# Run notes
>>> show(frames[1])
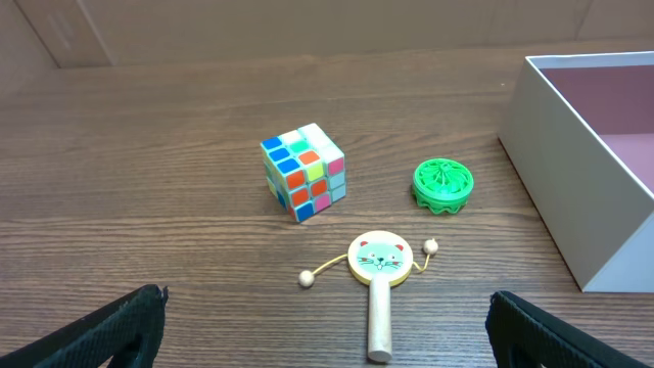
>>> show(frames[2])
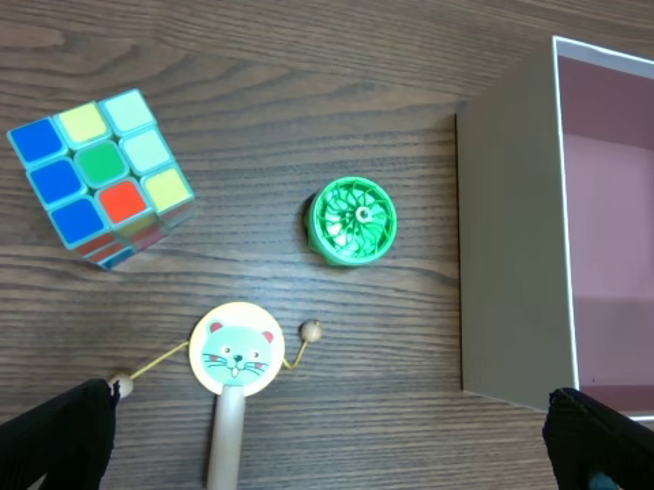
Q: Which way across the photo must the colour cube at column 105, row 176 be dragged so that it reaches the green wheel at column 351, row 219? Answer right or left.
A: Right.
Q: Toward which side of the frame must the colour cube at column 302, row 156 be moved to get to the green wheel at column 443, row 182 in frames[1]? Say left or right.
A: Right.
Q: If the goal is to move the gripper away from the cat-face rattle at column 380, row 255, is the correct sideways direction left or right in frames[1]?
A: Left.
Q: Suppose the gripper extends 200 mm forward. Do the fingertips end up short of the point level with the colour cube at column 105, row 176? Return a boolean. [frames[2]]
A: False
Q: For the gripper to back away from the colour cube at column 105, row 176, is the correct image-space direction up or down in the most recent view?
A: Down.
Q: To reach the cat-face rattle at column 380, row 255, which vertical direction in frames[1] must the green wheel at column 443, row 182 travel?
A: Down.
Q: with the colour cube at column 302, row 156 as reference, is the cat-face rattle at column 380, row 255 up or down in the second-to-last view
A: Down.
